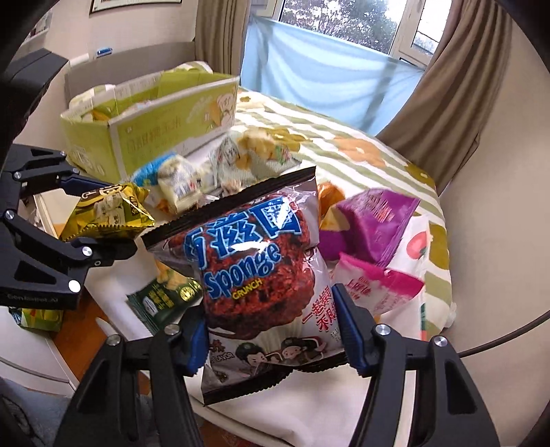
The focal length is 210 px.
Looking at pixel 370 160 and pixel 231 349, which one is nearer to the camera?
pixel 231 349

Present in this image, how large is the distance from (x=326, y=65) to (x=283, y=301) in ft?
5.24

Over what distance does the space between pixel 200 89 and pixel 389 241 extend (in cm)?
33.4

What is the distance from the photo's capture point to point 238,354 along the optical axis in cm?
8.6

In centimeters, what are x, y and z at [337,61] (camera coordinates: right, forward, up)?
(43.0, 103.5, 117.9)

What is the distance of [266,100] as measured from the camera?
1.06m

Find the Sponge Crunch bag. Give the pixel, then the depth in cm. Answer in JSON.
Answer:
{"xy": [254, 268], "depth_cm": 8.7}

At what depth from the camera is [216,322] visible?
0.08 m

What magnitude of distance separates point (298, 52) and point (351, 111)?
58.9 cm

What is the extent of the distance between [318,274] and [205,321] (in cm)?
5.6

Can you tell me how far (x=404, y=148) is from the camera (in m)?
1.10

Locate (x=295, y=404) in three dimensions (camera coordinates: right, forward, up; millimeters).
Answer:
(18, 139, -149)

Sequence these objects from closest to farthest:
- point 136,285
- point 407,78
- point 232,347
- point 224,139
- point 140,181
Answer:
point 232,347, point 136,285, point 140,181, point 224,139, point 407,78

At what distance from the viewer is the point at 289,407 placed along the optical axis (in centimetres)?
13.6

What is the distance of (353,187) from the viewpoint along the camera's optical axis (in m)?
0.70

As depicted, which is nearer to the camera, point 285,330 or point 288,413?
point 285,330

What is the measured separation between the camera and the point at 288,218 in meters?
0.10

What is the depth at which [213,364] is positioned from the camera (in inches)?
3.42

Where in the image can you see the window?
(343, 20)
